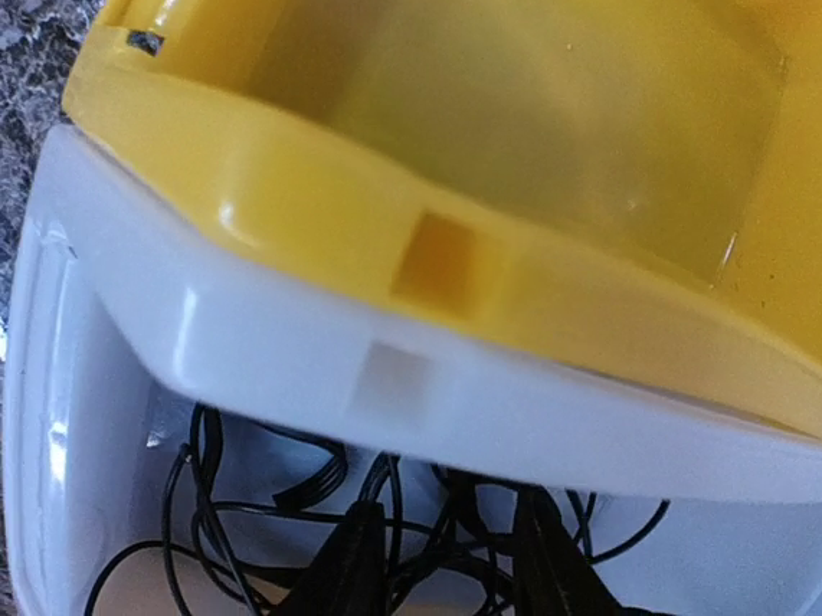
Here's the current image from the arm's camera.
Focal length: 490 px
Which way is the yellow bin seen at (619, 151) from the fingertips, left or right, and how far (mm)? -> 45mm right or so.
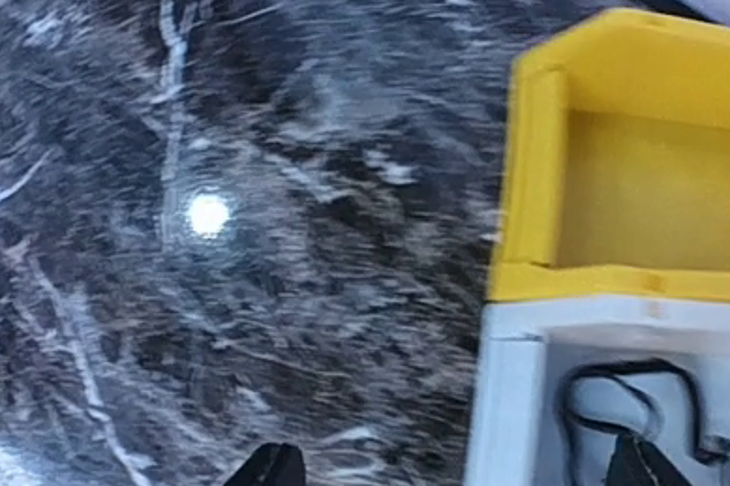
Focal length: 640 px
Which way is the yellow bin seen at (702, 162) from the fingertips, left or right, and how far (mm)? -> 129mm right or so.
